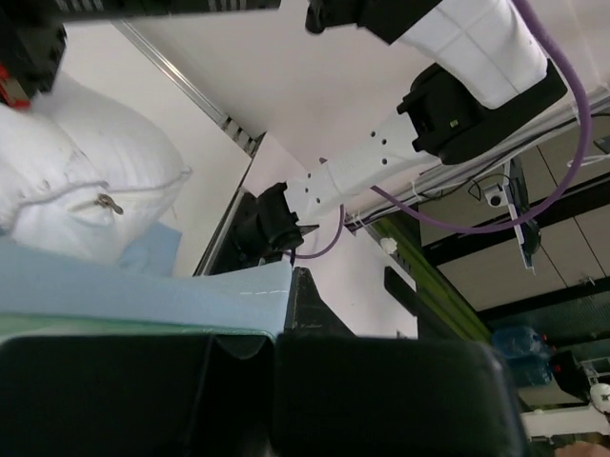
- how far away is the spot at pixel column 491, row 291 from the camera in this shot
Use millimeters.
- It's 3797 millimeters away.
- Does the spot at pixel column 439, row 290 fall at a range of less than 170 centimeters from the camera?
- Nope
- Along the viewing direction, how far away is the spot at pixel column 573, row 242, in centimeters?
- The spot at pixel column 573, row 242 sits about 322.2 centimeters away.
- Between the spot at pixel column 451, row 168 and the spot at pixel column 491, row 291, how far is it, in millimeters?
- I get 3513 millimeters.
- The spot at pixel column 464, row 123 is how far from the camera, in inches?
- Looks like 14.2 inches.
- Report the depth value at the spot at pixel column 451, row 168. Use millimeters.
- The depth is 761 millimeters.
